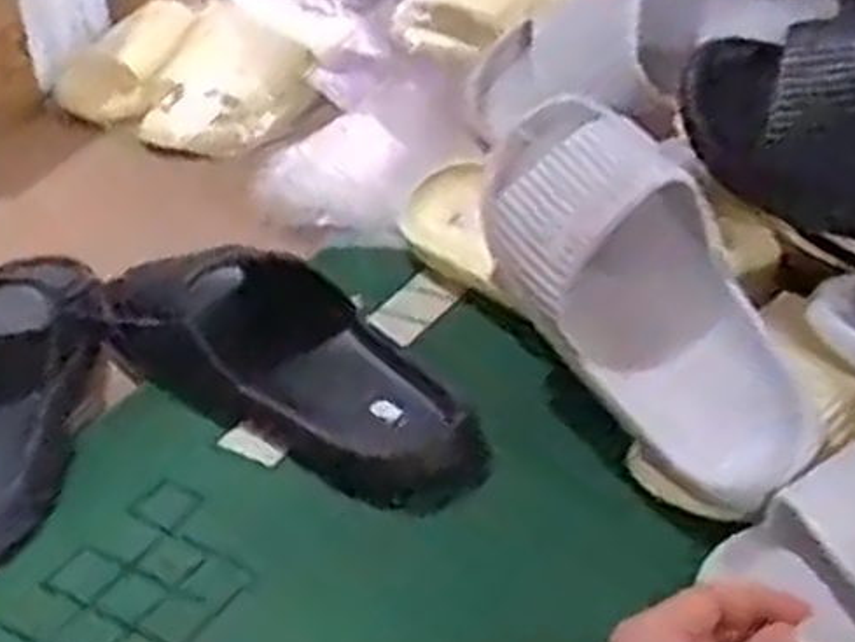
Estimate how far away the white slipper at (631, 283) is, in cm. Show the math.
Opposite edges: (508, 134), (804, 469)
Real size across the line of sight ≈ 24.0 cm
Size in the image = √((804 - 508)² + (469 - 134)²) = 447 px
Focal length ≈ 1330 px
Distance = focal length × real size / size in the image = 1330 × 24.0 / 447 = 71.4 cm
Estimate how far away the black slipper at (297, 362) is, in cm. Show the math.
Opposite edges: (122, 272), (487, 477)
Real size across the line of sight ≈ 23.7 cm
Size in the image = √((487 - 122)² + (477 - 272)²) = 419 px
Distance = focal length × real size / size in the image = 1330 × 23.7 / 419 = 75.2 cm
